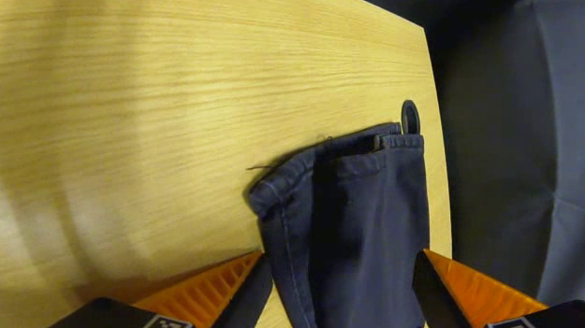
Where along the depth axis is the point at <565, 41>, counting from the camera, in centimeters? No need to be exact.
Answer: The camera is 24 centimeters from the point at <565, 41>.
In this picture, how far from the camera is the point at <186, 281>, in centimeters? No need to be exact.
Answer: Its depth is about 12 centimeters.
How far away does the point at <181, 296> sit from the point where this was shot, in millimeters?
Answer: That's 105 millimeters.
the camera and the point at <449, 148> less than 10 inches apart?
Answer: No.
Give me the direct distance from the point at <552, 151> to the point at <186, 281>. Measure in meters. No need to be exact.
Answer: About 0.45 meters apart.
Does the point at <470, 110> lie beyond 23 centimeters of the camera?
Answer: Yes.
